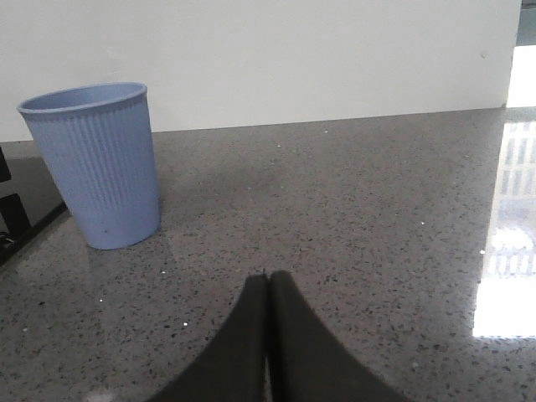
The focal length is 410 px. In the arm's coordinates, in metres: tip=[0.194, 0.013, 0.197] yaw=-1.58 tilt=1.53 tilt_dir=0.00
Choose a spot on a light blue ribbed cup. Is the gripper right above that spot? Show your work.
Light blue ribbed cup: pixel (90, 130)
Spot straight below the gripper: below the image
Gap right in the image ≈ -0.108 m
Gap up in the image ≈ 0.155 m
Image right, in the arm's axes = (cos(yaw), sin(yaw)) = (cos(-1.58), sin(-1.58)) = (-0.009, -1.000)
Image up, in the arm's axes = (-sin(yaw), cos(yaw)) = (1.000, -0.009)
Move = gap right × image right + gap up × image up = -0.108 × (-0.009, -1.000) + 0.155 × (1.000, -0.009) = (0.156, 0.107) m
New position = tip + move = (0.194, 0.013) + (0.156, 0.107) = (0.350, 0.120) m
Distance to move = √(0.156² + 0.107²) = 0.189 m
Lined up (within 0.02 m)? 0.189 ≥ 0.02, so no
